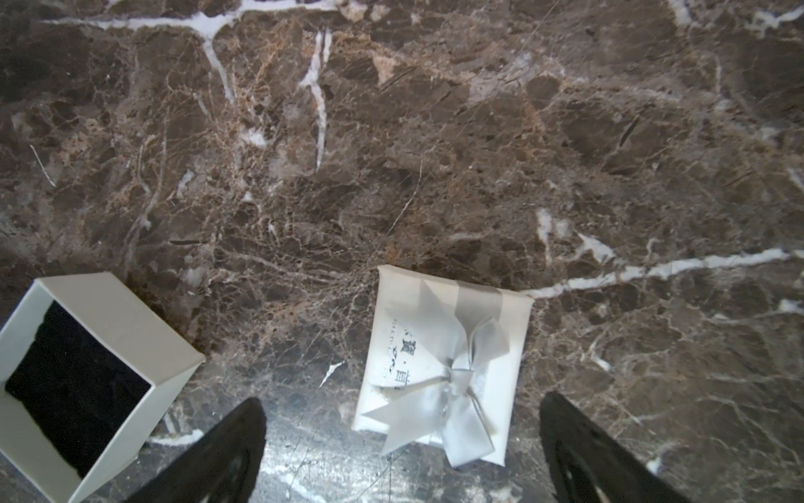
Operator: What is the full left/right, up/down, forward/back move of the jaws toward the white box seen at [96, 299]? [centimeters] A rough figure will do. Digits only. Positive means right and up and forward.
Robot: [-15, +0, +5]
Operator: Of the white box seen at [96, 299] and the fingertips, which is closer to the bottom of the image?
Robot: the fingertips
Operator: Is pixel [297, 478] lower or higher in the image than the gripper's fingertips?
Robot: lower
